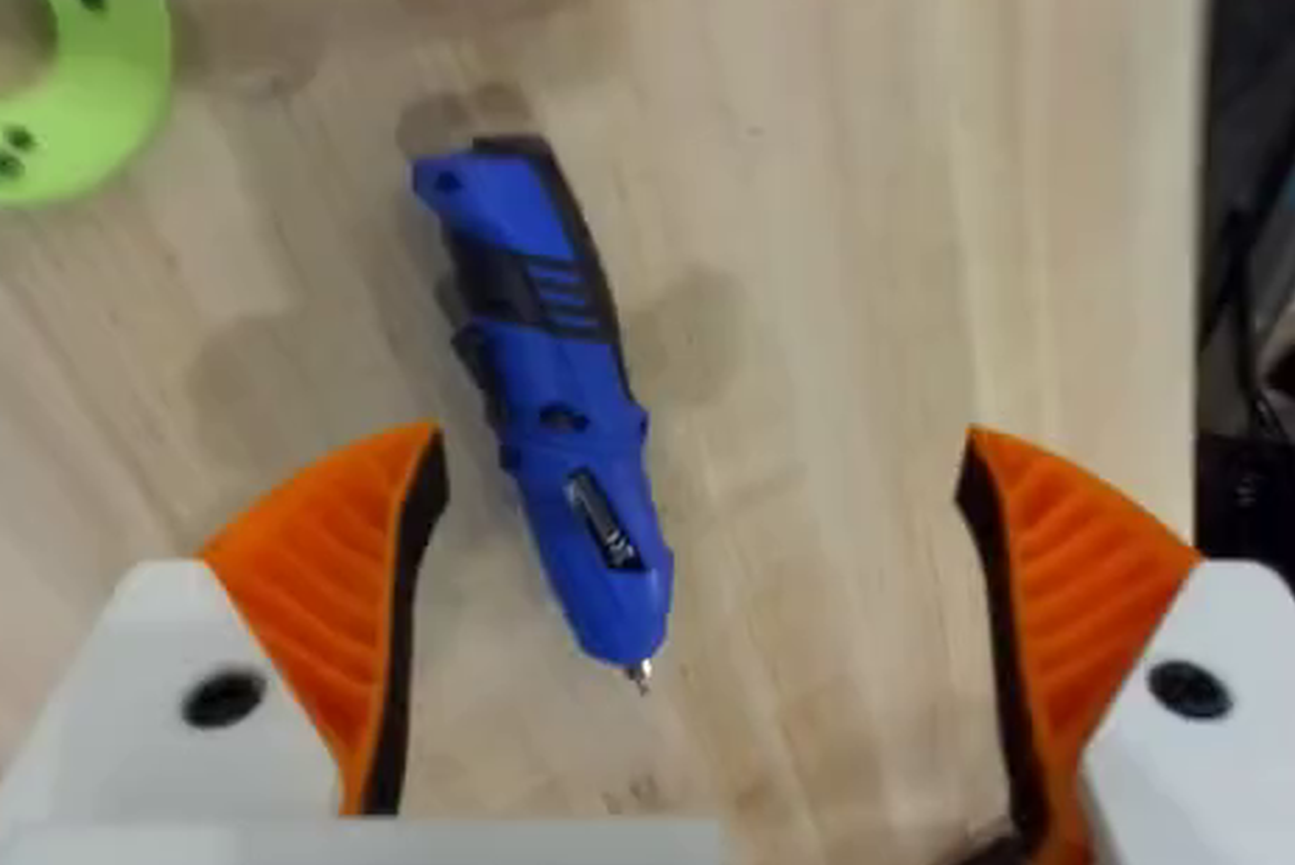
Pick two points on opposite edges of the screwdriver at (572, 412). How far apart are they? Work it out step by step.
Real size ≈ 4.8 cm
Edge pixels: (498, 435), (632, 395)
Size in pixels = √((632 − 498)² + (435 − 395)²) = 140 px
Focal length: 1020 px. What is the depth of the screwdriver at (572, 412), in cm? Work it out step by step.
Depth = focal length × real size / size in pixels = 1020 × 4.8 / 140 = 35.0 cm
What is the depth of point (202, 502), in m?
0.34
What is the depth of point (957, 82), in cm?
41.1
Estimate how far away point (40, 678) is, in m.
0.34
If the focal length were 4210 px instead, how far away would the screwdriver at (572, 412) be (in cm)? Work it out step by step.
Depth = focal length × real size / size in pixels = 4210 × 4.8 / 140 = 144.3 cm
